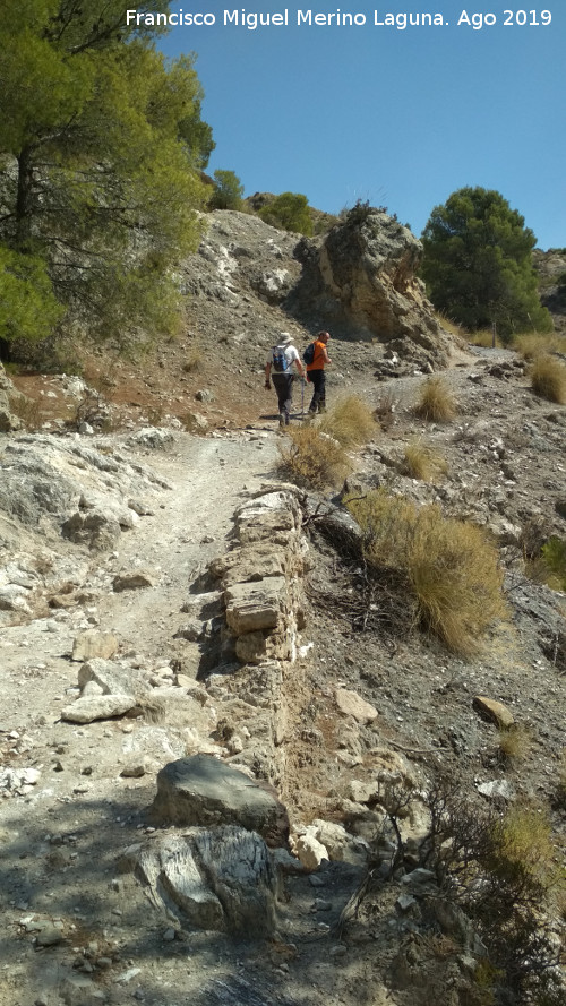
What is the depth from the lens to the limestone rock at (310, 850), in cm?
343.0
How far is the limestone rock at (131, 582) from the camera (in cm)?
617.6
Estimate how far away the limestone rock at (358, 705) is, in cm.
571.9
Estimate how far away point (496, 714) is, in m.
6.359
